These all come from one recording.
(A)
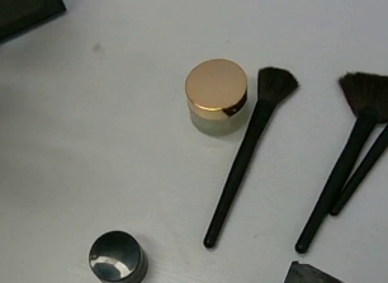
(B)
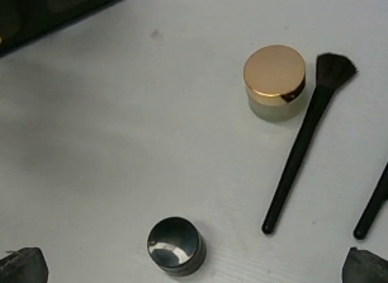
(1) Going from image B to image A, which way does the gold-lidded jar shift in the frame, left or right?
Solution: Left.
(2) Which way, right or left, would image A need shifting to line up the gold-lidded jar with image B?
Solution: Right.
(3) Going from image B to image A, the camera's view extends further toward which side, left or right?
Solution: Right.
